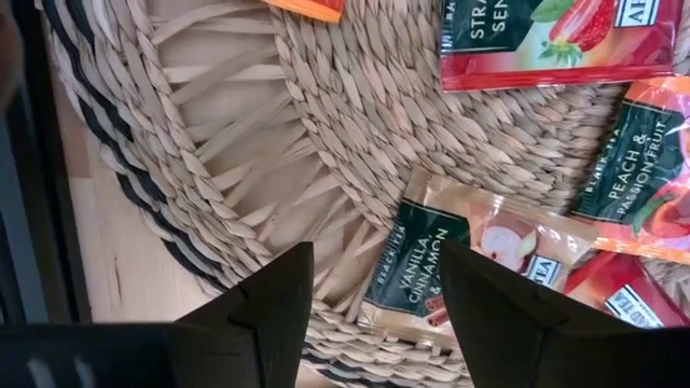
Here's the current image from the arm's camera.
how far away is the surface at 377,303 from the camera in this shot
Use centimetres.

Along the camera's viewing axis, the surface at 377,303 is 13.4 cm out.

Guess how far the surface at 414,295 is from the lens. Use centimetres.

From where the picture was taken, the surface at 414,295 is about 13.2 cm away.

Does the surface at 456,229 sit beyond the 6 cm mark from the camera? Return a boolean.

True

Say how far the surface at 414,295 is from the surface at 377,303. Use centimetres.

In the real scene, the surface at 414,295 and the surface at 377,303 are separated by 1.4 cm, point to point.

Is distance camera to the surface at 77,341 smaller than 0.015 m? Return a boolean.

False

